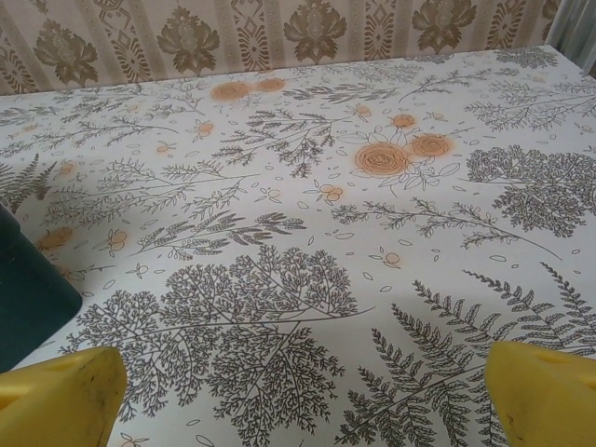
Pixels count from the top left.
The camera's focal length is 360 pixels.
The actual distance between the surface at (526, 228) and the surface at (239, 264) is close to 17.4cm.
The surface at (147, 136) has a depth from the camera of 32.0cm.
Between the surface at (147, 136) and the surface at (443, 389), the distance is 29.7cm.
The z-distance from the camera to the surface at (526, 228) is 21.8cm.
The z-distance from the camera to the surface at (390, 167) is 26.7cm.
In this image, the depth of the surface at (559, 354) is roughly 8.1cm.
